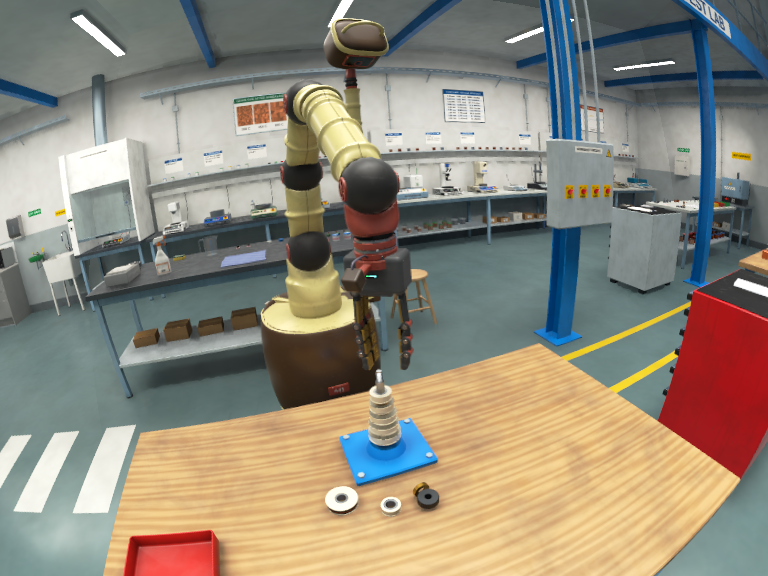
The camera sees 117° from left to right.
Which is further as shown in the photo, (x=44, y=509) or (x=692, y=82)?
(x=692, y=82)

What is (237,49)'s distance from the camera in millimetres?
4308

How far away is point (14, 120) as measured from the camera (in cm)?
347.6

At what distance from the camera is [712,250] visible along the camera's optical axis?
4978 mm

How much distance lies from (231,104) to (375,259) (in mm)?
5491

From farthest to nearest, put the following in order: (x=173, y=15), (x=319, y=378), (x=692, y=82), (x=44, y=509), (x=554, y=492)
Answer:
(x=692, y=82)
(x=173, y=15)
(x=44, y=509)
(x=319, y=378)
(x=554, y=492)

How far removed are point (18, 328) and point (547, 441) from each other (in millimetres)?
6694

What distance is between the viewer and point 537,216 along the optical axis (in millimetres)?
6537

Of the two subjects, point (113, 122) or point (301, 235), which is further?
point (113, 122)

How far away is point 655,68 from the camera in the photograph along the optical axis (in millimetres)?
4934

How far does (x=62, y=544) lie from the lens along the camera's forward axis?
1.042 m

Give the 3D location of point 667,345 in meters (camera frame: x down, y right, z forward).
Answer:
(0.473, 2.334, 2.453)

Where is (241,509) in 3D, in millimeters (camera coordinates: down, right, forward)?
(419, -269, 589)

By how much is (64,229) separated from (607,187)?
6966 millimetres

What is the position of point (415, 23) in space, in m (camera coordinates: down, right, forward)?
(-3.372, 0.402, 3.954)

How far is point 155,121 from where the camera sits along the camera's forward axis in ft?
14.610

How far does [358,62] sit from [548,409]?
1065mm

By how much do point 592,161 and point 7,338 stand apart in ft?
23.509

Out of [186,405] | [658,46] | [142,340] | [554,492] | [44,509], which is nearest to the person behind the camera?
[554,492]

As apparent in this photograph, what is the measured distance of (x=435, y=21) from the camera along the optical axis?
4.054m

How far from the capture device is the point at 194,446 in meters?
0.755

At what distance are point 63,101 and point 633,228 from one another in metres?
7.985

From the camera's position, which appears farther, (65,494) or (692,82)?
(692,82)
